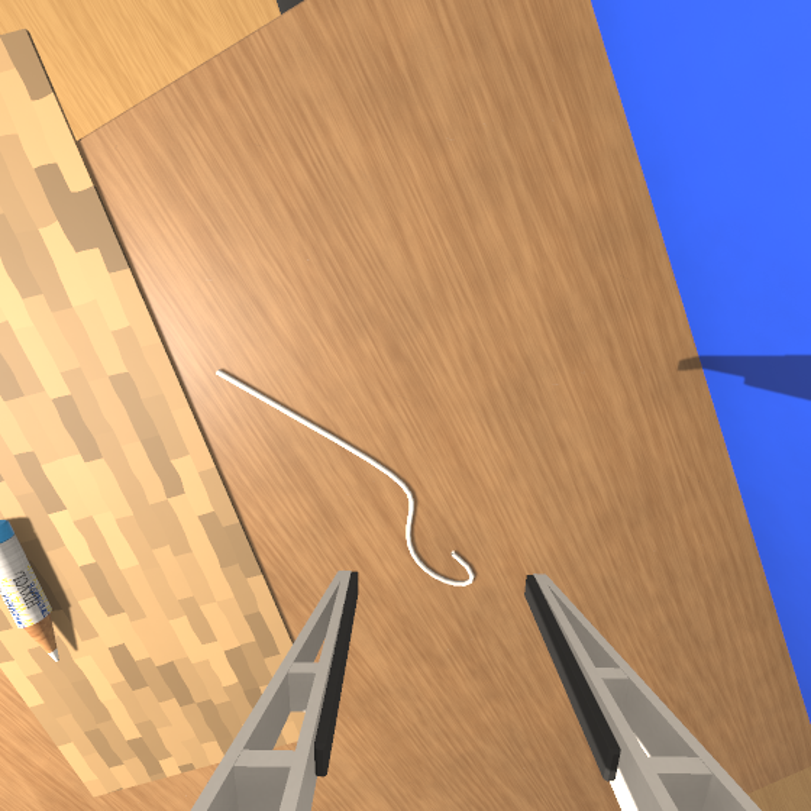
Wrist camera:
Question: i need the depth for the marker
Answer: 0.258 m

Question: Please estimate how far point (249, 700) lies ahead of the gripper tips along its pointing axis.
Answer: 0.172 m

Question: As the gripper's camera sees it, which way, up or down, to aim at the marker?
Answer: down

